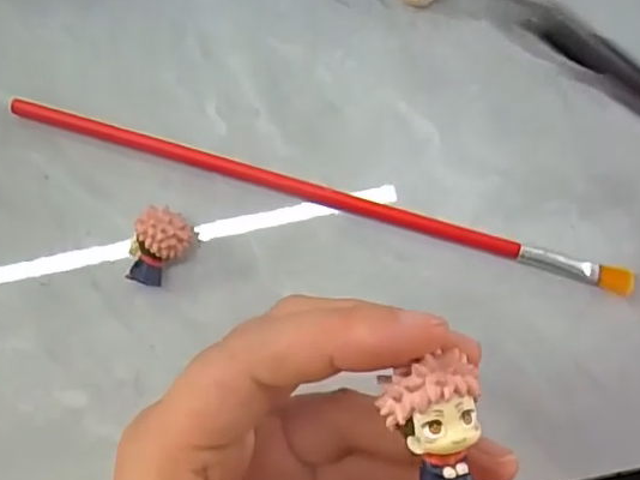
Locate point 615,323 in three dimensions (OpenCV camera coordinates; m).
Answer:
(0.114, 0.032, 0.257)

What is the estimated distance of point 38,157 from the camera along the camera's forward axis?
269 mm

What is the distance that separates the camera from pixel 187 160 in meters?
0.271

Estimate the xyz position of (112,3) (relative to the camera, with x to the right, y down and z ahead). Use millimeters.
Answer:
(-85, -97, 280)

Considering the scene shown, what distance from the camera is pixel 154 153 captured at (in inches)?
10.73

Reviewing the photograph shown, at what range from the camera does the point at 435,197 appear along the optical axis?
26.8cm

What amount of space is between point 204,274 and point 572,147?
15.3cm

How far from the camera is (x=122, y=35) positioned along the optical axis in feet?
0.912

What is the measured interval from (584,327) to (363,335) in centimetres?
15.9

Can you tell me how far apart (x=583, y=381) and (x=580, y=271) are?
0.042 metres

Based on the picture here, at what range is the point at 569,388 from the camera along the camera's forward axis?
25.4 cm

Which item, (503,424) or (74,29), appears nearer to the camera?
(503,424)

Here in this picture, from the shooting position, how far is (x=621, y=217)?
26.3cm

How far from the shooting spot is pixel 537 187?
0.873 feet

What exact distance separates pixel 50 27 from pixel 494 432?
0.785ft

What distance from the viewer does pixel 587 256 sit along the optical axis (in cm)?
26.4

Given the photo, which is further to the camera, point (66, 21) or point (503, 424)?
point (66, 21)

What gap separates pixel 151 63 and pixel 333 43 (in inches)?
2.91

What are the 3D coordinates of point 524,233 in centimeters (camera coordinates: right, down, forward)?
(8.1, -0.3, 26.5)

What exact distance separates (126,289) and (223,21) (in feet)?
0.377
